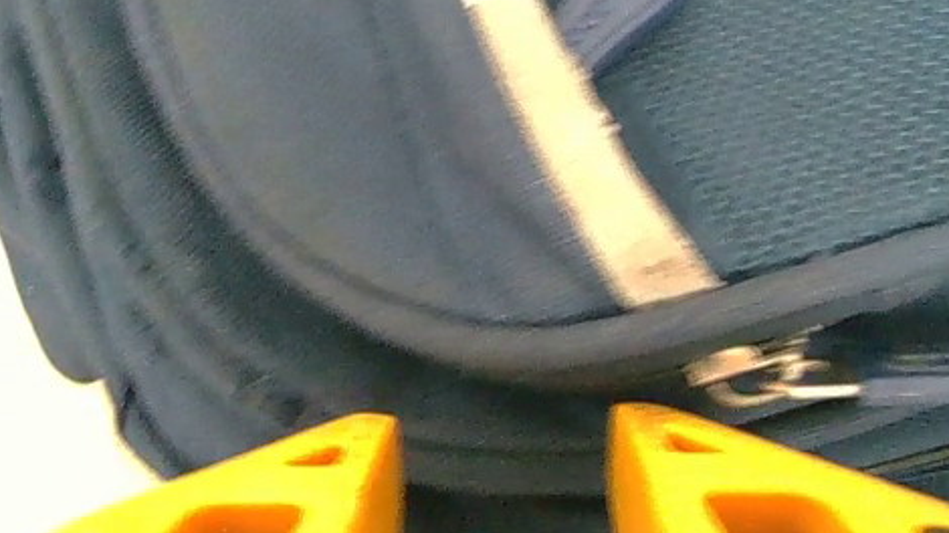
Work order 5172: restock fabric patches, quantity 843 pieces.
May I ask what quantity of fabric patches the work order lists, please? 843 pieces
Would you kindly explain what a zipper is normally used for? A zipper is normally used to open and close things such as bags or clothing.
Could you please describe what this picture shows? Two yellow gripper fingers are in front of a dark bluish-grey fabric item with a pale strap, a mesh-like textured area and a metal zipper pull, against a bright white background.
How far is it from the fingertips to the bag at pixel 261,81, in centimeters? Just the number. 5.7
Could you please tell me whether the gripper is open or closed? The gripper is open.
